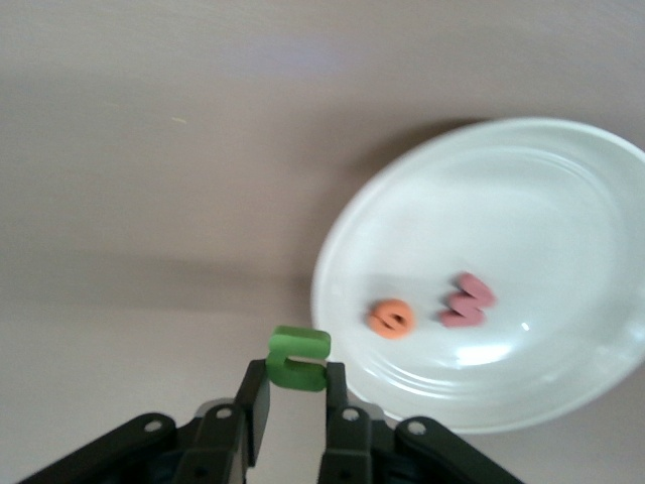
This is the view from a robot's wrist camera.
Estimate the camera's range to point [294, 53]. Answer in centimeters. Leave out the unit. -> 18.4
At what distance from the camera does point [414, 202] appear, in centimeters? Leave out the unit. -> 20.7
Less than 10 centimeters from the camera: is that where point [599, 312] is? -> No
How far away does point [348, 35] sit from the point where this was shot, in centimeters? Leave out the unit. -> 18.0
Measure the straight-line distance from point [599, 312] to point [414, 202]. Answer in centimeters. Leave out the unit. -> 13.7
